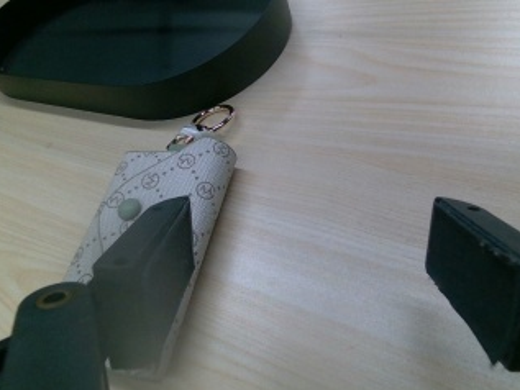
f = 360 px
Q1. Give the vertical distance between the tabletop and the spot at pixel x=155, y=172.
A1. 27mm

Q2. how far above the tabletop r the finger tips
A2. 46mm

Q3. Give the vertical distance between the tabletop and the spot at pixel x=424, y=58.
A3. 0mm

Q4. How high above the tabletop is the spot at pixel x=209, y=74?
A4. 22mm

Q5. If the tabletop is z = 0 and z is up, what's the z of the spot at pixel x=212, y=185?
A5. 19mm

